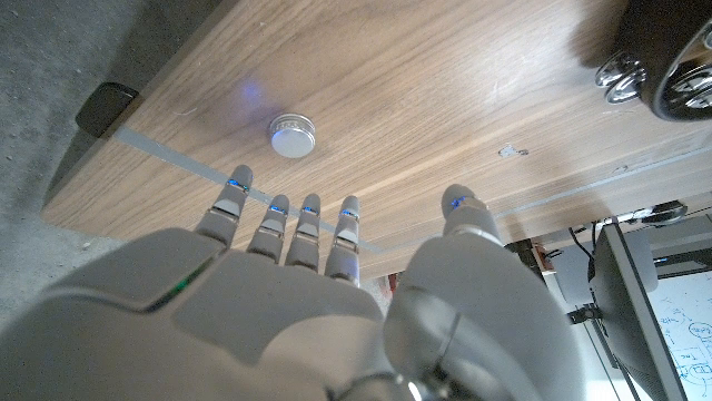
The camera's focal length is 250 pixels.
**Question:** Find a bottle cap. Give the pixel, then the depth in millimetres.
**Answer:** (292,138), 202 mm

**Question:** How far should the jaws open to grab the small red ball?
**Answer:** I don't see the small red ball anywhere in the frame.

